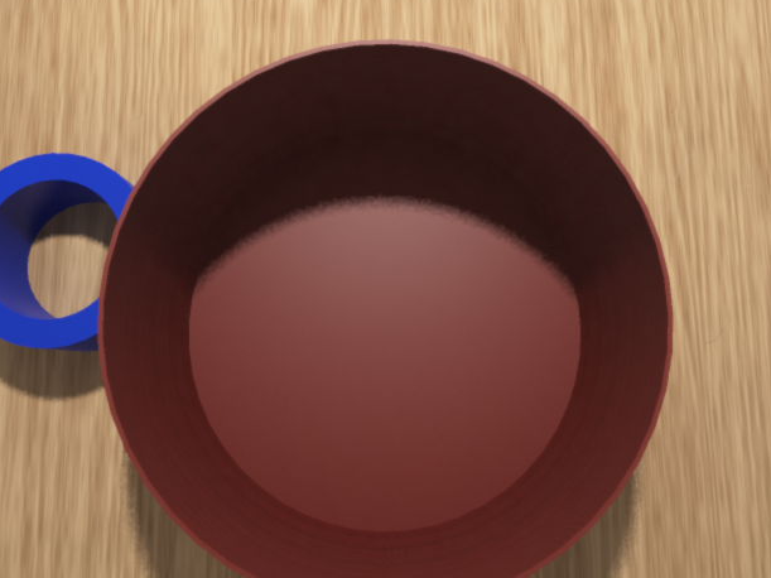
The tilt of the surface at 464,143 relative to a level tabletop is 85°.
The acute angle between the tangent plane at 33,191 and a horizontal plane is 89°.
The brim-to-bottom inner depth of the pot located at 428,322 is 11.0 cm.
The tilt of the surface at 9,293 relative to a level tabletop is 90°.
